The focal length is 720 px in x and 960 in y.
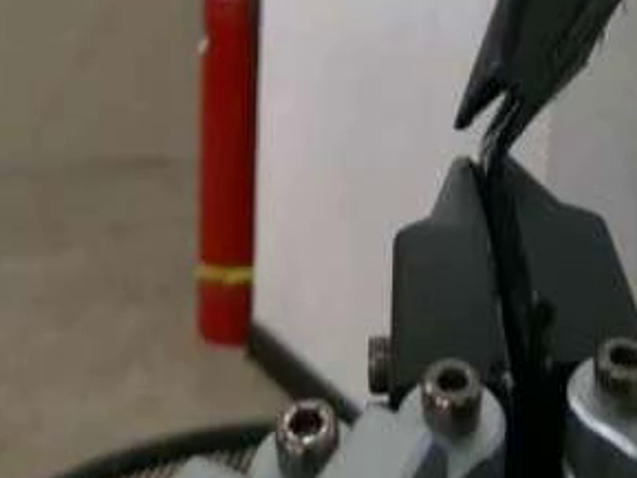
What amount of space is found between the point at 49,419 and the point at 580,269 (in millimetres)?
899

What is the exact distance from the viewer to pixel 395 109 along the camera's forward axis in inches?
29.89

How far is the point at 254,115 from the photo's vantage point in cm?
107.6

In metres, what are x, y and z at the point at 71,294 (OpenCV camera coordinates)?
(-0.408, 0.067, 1.269)

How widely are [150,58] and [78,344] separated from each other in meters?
1.088

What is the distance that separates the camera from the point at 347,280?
86.4 cm

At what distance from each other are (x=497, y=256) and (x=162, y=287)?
1.243m

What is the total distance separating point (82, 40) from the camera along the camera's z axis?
1.960 m

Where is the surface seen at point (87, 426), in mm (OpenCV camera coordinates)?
(-272, 166, 907)

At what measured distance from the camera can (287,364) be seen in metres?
1.005

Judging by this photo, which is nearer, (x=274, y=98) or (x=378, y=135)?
(x=378, y=135)

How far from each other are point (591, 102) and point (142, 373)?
749 millimetres

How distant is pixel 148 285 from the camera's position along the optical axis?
52.53 inches

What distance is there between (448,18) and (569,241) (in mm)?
592

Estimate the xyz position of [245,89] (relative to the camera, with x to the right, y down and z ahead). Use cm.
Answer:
(-10.3, -16.6, 106.5)

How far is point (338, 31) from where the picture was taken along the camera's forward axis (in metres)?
0.850

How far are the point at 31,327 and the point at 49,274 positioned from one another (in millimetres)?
208

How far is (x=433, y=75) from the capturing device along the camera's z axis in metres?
0.704

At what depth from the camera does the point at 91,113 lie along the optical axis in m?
2.002
